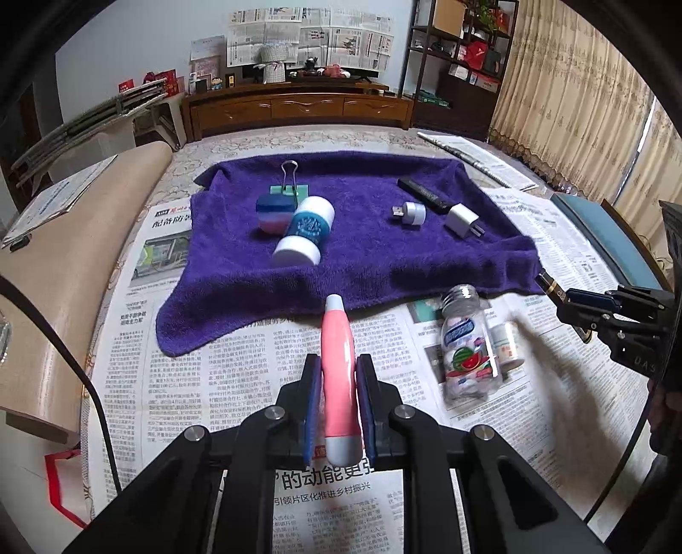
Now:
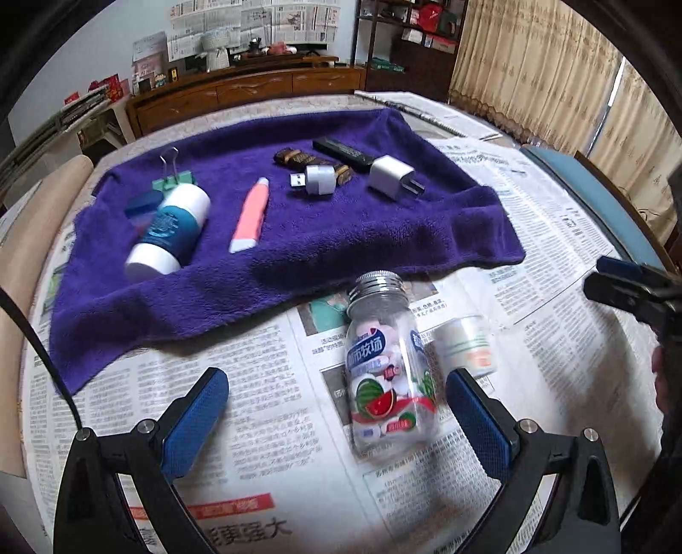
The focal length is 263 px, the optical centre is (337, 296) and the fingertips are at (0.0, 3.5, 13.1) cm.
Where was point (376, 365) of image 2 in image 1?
[469, 338]
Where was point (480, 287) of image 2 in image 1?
[518, 307]
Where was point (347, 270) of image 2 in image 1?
[443, 283]
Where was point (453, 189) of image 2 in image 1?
[503, 235]
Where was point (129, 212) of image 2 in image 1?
[260, 208]
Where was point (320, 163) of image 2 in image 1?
[412, 200]
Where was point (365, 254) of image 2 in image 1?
[454, 274]
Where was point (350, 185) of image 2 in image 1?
[431, 221]
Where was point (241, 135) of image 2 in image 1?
[339, 162]
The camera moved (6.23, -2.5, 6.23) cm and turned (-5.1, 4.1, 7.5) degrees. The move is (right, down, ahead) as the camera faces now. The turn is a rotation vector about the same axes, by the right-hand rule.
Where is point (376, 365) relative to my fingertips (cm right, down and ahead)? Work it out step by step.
Same point in image 1: (469, 338)
Lens distortion: too large to triangulate
Depth by eye: about 10.3 cm
Right of the camera = (x - centre x) * depth / focal length = (376 - 337) * 10.3 / 263 = 1.5 cm
Down from the camera = (y - centre y) * depth / focal length = (365 - 296) * 10.3 / 263 = 2.7 cm
Offset = (right, down, depth) - fingertips = (1.5, 2.7, 10.3) - (0.0, 3.5, 13.1) = (1.5, -0.8, -2.8) cm
Between the fingers? maybe
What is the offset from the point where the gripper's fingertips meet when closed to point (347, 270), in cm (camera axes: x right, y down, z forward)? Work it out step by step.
Same point in image 1: (443, 283)
Lens distortion: too large to triangulate
Depth by eye: about 14.4 cm
Right of the camera = (x - centre x) * depth / focal length = (347 - 337) * 14.4 / 263 = 0.5 cm
Down from the camera = (y - centre y) * depth / focal length = (270 - 296) * 14.4 / 263 = -1.4 cm
Offset = (right, down, depth) - fingertips = (0.5, -1.4, 14.4) - (0.0, 3.5, 13.1) = (0.5, -4.9, 1.3) cm
Between the fingers? no
